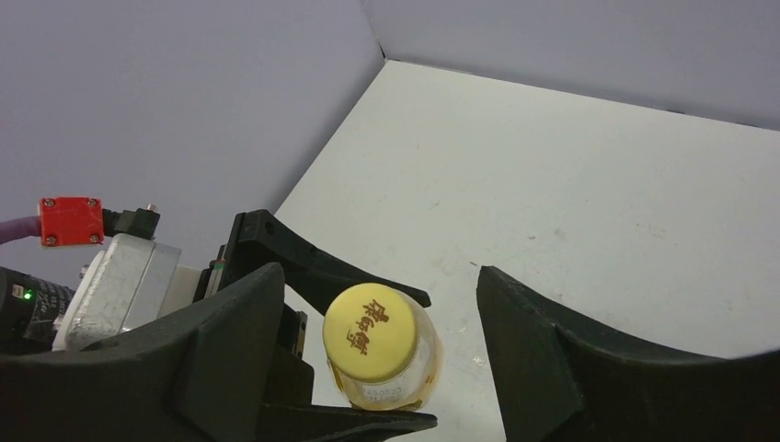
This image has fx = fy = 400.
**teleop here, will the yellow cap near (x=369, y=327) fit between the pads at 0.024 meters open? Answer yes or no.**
No

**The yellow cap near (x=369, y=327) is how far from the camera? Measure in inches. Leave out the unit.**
6.1

